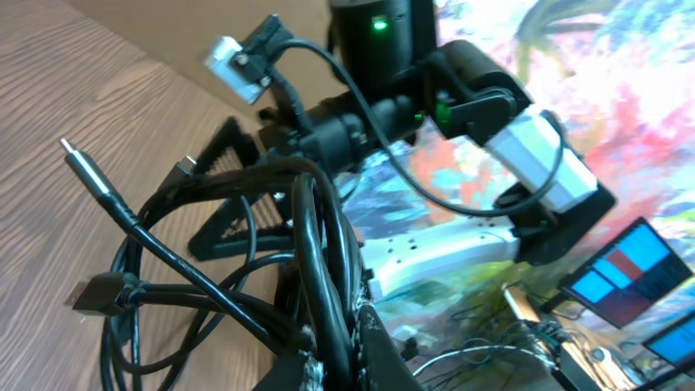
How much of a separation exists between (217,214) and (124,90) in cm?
57.8

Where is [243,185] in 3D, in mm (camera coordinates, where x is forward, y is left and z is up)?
(202, 60, 6)

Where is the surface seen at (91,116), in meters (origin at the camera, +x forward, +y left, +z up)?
(0.546, 0.401, 0.124)

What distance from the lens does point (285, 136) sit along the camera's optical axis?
0.777 ft

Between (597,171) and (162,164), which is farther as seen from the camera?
(597,171)

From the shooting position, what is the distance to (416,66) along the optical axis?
0.270 metres

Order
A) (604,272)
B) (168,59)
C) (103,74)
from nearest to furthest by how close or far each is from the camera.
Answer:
(103,74), (168,59), (604,272)

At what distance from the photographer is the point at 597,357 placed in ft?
4.700

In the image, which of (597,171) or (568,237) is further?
(597,171)

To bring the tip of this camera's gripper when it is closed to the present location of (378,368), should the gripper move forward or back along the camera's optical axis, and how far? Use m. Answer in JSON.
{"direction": "back", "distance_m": 0.034}

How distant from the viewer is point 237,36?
77.7 centimetres

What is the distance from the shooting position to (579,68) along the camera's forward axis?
0.919 metres

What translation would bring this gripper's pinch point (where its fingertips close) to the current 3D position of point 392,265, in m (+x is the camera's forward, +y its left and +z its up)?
(0.338, -0.055, -0.051)

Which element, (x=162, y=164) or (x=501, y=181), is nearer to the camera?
(x=162, y=164)

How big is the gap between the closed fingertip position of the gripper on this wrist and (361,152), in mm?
194

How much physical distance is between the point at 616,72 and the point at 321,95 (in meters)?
0.788

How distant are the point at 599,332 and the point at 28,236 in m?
2.002

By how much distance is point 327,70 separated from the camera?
0.844 m

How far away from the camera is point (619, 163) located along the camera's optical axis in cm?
111.9

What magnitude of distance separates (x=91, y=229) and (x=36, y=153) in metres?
0.128

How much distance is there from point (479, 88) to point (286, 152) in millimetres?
159

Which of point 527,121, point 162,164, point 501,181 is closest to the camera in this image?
point 527,121

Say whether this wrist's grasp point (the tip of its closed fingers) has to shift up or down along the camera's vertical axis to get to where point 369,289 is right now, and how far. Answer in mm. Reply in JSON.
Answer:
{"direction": "down", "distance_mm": 76}

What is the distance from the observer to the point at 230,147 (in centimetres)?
29.0

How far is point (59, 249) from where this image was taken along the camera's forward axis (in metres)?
0.385

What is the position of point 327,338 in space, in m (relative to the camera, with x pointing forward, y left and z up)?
(0.072, 0.004, -0.029)

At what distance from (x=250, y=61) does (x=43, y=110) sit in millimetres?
465
